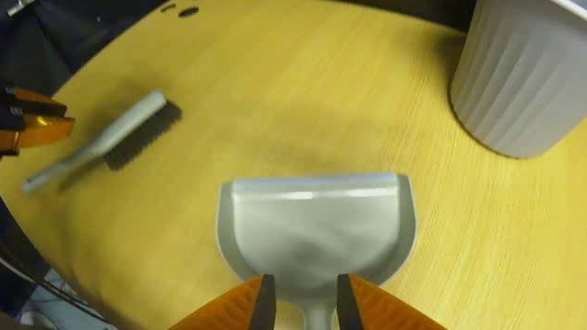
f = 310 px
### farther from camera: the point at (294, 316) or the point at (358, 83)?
the point at (358, 83)

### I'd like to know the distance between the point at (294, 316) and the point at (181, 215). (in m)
~0.190 m

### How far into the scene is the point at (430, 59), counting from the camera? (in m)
~0.445 m

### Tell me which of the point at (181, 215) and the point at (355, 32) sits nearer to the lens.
the point at (181, 215)

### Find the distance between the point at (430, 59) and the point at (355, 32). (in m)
~0.157 m

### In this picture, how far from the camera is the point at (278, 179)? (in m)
~0.335 m

